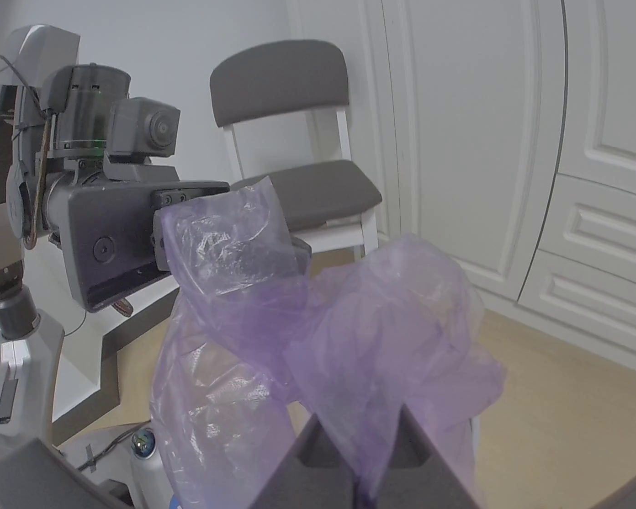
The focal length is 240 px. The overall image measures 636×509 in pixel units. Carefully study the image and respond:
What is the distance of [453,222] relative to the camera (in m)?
0.56

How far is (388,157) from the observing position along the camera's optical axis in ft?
2.06

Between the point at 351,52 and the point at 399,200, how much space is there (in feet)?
1.49

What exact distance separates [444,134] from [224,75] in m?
0.61

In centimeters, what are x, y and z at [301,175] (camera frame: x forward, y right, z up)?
(56.2, -4.2, 19.1)

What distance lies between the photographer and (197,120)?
31.15 inches

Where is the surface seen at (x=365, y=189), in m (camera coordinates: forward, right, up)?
(0.394, 0.080, 0.113)

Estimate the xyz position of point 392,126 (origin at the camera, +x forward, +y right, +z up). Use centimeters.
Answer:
(56.5, 19.2, 34.4)

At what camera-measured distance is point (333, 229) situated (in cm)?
41.3

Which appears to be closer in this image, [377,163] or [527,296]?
[527,296]

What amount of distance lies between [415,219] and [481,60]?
1.478 feet

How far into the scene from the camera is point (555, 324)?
424 mm

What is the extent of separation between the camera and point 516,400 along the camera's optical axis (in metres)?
0.37

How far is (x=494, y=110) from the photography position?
34.8 centimetres

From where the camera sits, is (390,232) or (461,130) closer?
(461,130)

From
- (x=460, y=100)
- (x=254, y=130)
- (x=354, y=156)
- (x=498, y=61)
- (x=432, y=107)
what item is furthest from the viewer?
(x=254, y=130)

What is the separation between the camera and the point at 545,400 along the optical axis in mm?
334

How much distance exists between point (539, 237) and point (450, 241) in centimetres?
24.5

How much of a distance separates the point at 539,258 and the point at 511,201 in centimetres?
15.6

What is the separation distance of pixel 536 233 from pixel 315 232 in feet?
1.59

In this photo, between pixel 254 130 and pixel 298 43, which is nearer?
pixel 298 43

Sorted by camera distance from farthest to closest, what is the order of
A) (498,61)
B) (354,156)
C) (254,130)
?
(254,130) > (354,156) > (498,61)

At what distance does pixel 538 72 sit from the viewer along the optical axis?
24.1 centimetres
